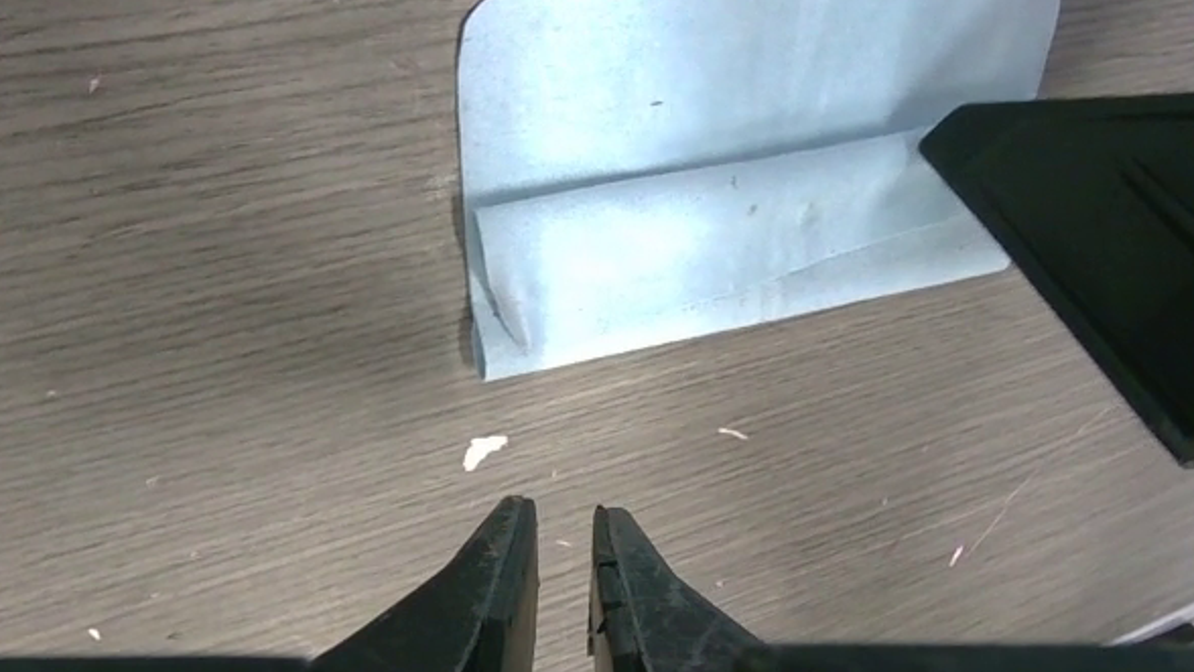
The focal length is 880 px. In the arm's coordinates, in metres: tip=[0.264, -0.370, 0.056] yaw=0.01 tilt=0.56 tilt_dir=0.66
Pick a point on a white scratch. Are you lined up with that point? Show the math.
White scratch: at (482, 447)
Going straight down, the gripper lands at: (477, 411)
Gap right in the picture: about 0.001 m
Gap up in the picture: about -0.009 m
Picture right, in the arm's axes = (cos(yaw), sin(yaw)) = (cos(0.01), sin(0.01)) = (1.000, 0.010)
Picture up, in the arm's axes = (-sin(yaw), cos(yaw)) = (-0.010, 1.000)
Move = gap right * picture right + gap up * picture up = 0.001 * (1.000, 0.010) + (-0.009) * (-0.010, 1.000) = (0.001, -0.009) m
New position = tip + move = (0.264, -0.370) + (0.001, -0.009) = (0.265, -0.379) m
Length of the move = sqrt(0.001^2 + (-0.009)^2) = 0.009 m
Lined up (within 0.02 m)? 0.009 < 0.02, so yes
